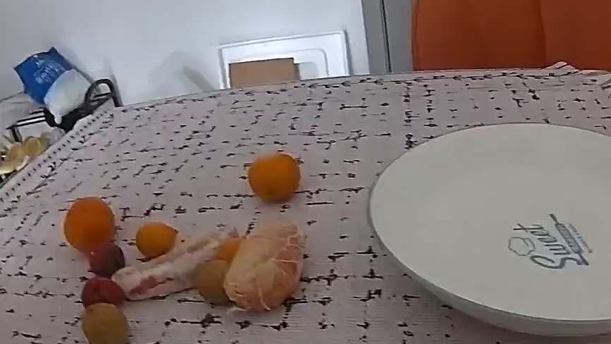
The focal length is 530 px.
Input: In image coordinates, is the peeled segment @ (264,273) located right or left of the plate @ (534,228)?
Output: left
Input: Would you say the peeled segment is narrower than 2 centimeters? (yes/no)
Output: no
